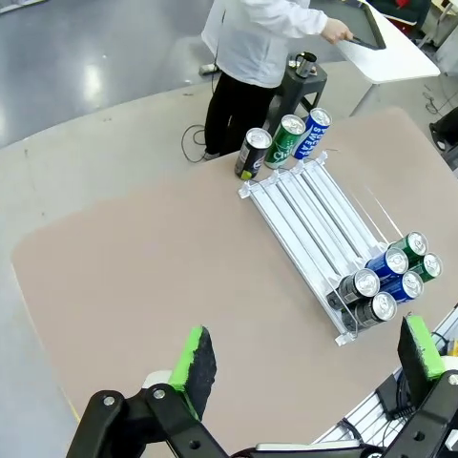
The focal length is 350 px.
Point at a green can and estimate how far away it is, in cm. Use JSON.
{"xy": [427, 267], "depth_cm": 63.1}
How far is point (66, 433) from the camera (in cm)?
102.8
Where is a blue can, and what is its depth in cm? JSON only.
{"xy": [391, 264], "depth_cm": 60.1}
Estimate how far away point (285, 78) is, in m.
1.746
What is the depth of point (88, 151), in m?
1.564
